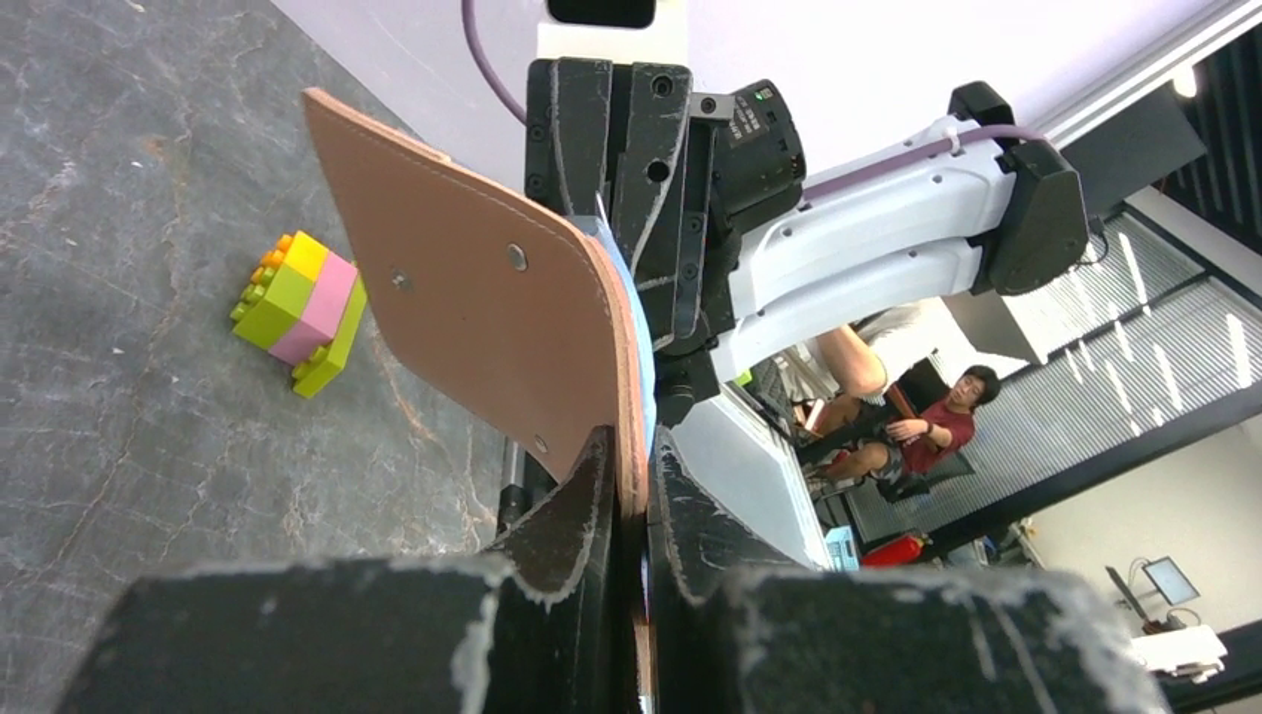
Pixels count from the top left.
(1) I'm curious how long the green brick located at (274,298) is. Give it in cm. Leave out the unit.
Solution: 4.3
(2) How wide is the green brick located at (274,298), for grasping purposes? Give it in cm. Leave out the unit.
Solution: 2.9
